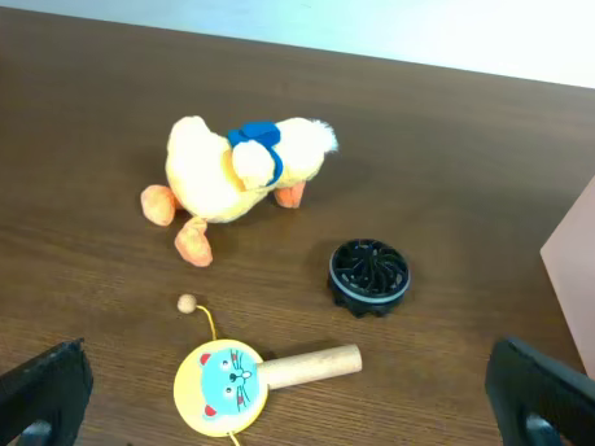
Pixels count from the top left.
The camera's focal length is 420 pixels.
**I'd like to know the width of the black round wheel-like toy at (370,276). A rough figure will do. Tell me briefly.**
5 cm or so.

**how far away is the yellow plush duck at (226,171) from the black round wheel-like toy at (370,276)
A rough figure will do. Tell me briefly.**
Close to 12 cm.

